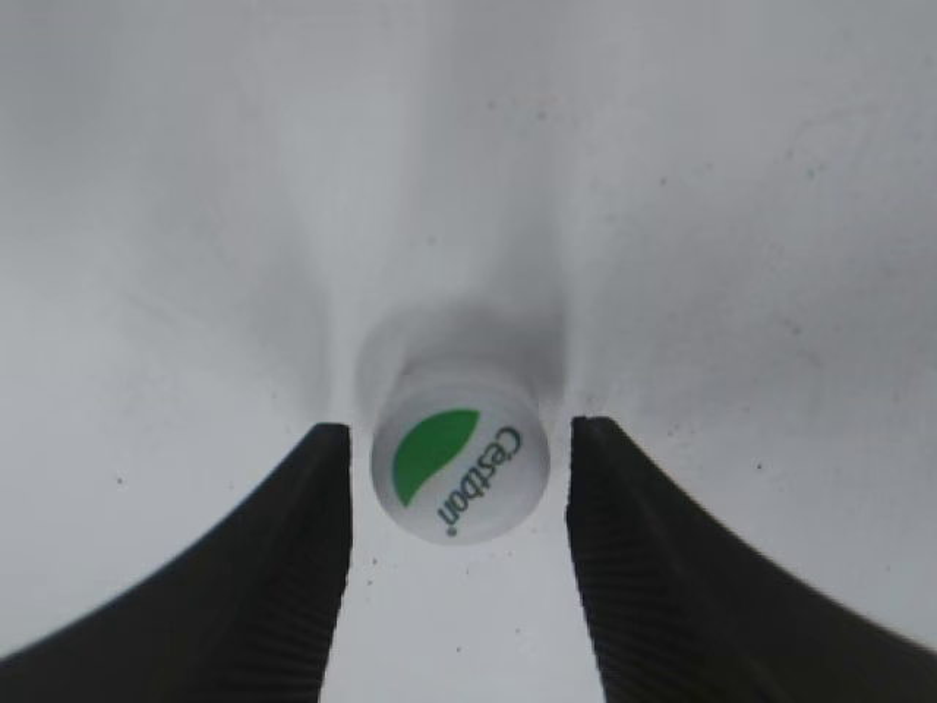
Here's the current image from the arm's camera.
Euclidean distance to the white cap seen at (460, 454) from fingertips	0.3 in
